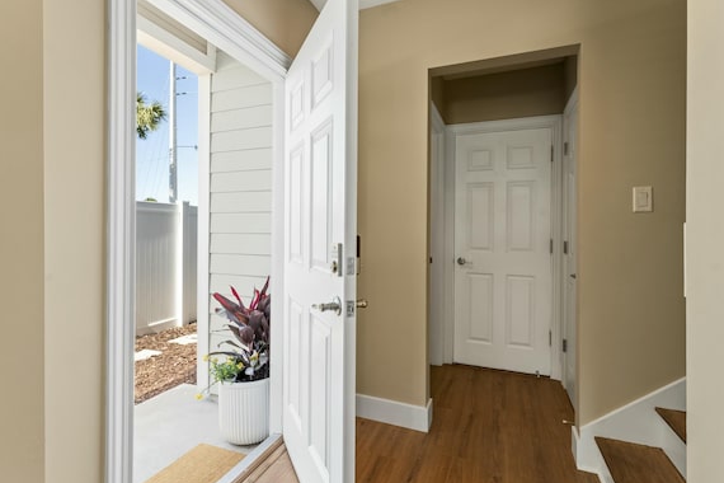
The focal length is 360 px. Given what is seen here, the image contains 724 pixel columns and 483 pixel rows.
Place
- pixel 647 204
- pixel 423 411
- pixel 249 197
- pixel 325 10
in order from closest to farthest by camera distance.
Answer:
1. pixel 325 10
2. pixel 647 204
3. pixel 423 411
4. pixel 249 197

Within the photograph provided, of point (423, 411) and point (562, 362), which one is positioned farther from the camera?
point (562, 362)

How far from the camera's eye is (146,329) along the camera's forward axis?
12.1 feet

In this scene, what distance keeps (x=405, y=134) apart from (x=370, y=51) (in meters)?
0.60

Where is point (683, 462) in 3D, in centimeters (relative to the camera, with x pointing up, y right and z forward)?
(-91, 133, 149)

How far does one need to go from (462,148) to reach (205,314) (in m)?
2.47

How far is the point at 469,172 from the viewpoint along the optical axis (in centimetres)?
316

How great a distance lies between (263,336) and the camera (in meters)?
2.12

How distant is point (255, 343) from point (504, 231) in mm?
2159

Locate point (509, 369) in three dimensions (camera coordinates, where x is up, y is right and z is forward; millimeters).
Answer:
(-1061, 1226, 2996)

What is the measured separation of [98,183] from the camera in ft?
3.29

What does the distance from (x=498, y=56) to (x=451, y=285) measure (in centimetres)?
186

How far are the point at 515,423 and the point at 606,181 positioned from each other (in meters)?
1.46

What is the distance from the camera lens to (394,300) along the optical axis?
223 cm

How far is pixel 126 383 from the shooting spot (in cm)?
105

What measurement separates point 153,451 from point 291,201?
152cm

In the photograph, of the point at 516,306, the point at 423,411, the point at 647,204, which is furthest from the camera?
the point at 516,306

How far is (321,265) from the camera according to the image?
53.2 inches

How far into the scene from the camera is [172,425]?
86.0 inches

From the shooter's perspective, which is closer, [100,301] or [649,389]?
[100,301]

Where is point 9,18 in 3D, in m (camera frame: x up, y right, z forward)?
(0.52, -0.82, 0.86)

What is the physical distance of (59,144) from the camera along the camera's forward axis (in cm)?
91

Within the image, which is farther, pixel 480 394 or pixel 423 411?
pixel 480 394
